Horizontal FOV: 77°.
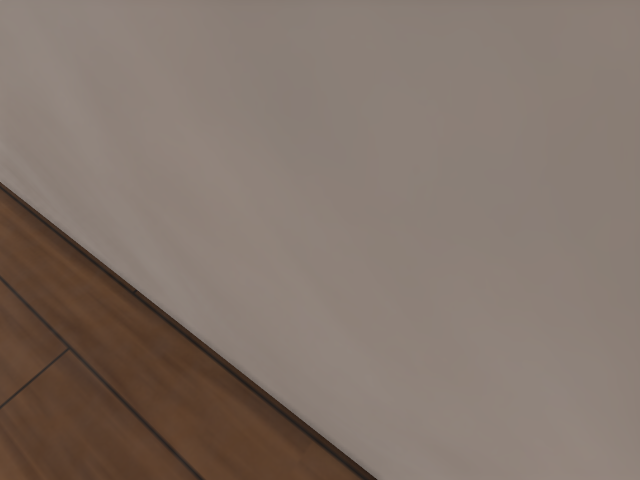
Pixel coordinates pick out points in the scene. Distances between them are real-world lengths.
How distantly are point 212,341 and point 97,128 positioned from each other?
39.5 cm

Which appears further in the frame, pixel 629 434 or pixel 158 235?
pixel 158 235

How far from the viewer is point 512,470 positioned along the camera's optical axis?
0.820 ft

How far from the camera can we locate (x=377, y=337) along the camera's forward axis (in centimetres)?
24.3

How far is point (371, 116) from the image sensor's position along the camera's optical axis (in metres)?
0.133

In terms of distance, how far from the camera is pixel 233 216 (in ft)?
0.840

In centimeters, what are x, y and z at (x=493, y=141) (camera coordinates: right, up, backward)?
(4.8, 2.7, -11.2)

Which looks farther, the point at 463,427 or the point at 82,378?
the point at 82,378

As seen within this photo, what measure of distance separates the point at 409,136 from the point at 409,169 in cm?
1.3

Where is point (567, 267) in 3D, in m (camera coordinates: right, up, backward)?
(0.076, -0.008, -0.125)

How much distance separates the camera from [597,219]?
0.108 metres

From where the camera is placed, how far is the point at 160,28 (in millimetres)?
172

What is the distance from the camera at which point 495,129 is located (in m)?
0.109

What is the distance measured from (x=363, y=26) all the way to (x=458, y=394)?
196 millimetres

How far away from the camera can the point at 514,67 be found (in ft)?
0.315

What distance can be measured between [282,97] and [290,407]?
0.520 meters

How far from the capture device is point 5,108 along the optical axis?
0.444 m

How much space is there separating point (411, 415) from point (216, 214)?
20.0cm

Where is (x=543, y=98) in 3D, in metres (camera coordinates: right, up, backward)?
(0.053, 0.034, -0.097)

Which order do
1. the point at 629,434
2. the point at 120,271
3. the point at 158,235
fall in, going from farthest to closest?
1. the point at 120,271
2. the point at 158,235
3. the point at 629,434

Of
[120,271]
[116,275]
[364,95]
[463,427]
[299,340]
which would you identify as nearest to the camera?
[364,95]

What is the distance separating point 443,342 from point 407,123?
4.67 inches
